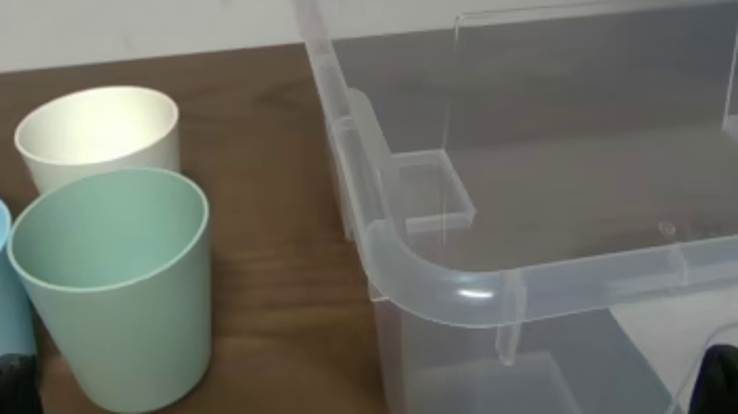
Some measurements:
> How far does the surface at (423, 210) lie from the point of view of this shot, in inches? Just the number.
16
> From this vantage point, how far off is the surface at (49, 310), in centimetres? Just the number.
25
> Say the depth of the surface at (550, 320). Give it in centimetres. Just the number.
19
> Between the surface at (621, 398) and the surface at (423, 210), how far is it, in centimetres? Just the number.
20
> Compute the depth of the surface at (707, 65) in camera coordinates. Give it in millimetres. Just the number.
457
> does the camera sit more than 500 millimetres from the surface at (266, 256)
no
